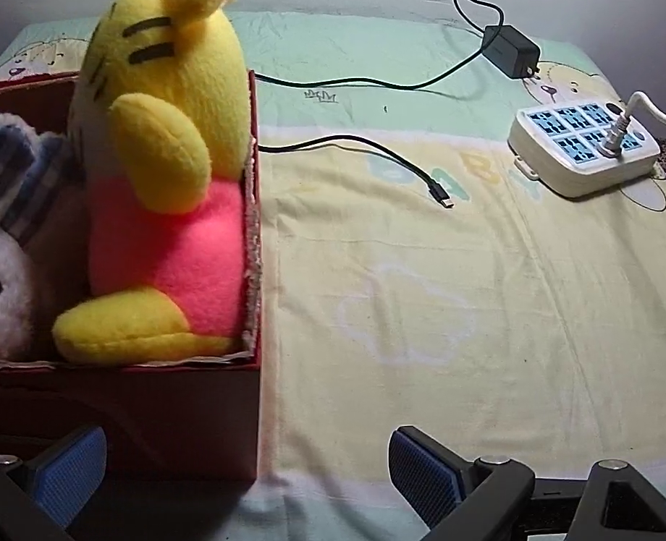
camera depth of the spot at [441, 497]:
0.10 meters.
closer one (the spot at [655, 446], the spot at [565, 495]):
The spot at [565, 495].
the spot at [235, 221] depth (from camera):
0.22 meters.
the spot at [565, 495] to the spot at [235, 221] dist:
0.17 meters.
camera-to-spot at [213, 269] distance:
0.20 meters.
Distance (the spot at [213, 269], the spot at [606, 108]):
0.51 meters.
distance from camera to the spot at [606, 108]:
0.52 meters.
